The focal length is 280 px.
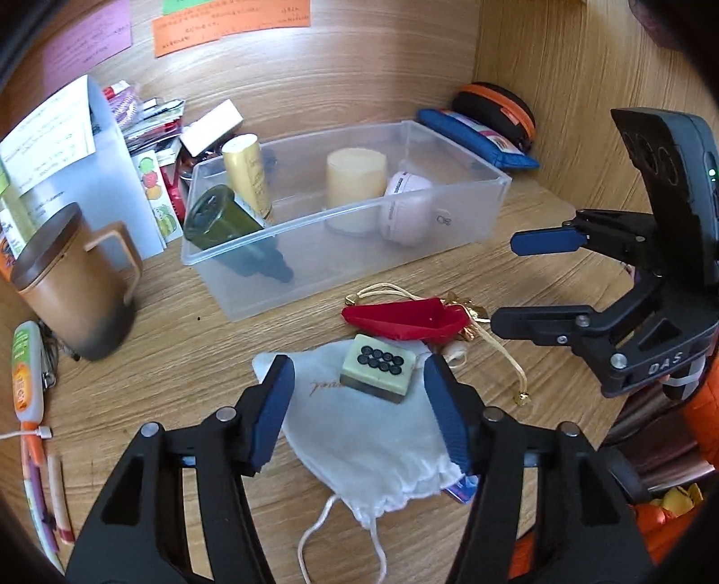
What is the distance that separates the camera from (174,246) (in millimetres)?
253

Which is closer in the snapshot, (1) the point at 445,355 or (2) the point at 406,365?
(2) the point at 406,365

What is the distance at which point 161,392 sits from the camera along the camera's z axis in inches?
6.00

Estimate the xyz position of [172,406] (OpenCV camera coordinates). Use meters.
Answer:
(-0.131, 0.081, 0.147)

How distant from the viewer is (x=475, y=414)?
0.074 metres

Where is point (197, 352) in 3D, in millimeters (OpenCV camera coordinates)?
(-120, 46, 176)

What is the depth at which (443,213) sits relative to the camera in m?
0.202

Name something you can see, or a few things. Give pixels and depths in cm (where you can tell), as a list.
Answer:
- green bottle (225, 223): 13.8 cm
- brown lidded mug (68, 288)
- cream cylinder (355, 180): 21.4 cm
- cable (45, 432)
- clear plastic bin (450, 234)
- gold bottle (247, 173): 17.4 cm

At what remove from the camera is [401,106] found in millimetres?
393

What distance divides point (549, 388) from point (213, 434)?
210mm

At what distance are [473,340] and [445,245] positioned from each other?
0.305ft

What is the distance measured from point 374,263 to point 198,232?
0.432 ft

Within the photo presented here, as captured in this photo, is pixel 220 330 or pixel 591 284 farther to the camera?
pixel 591 284

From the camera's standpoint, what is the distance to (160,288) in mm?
215

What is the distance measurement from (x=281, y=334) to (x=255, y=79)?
0.333 m

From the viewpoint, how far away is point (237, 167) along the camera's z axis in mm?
167

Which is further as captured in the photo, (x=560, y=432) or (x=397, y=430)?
(x=397, y=430)

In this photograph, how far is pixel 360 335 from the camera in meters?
0.144
